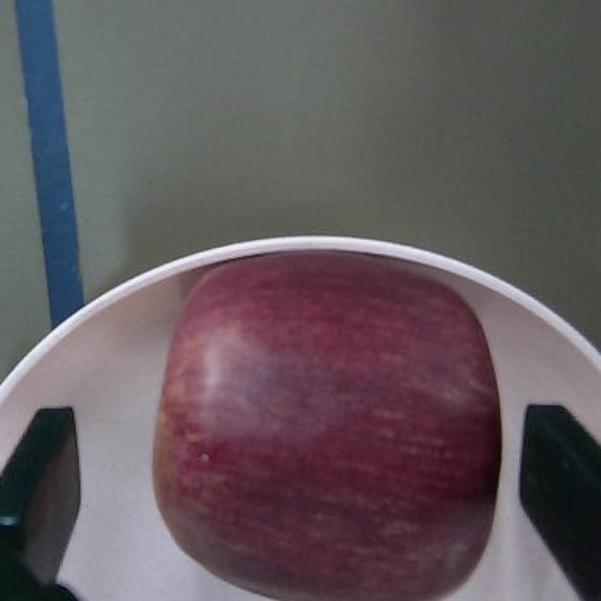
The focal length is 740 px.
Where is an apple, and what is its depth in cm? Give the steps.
Location: (328, 428)
Endpoints: (159, 411), (501, 449)
Apparent span = √((501 − 159)² + (449 − 411)²) = 344 px
Real span ≈ 6.5 cm
Distance = focal length × real span ÷ apparent span = 740 × 6.5 ÷ 344 = 14.0 cm
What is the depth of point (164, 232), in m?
0.205
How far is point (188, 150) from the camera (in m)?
0.200
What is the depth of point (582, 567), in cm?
11.8
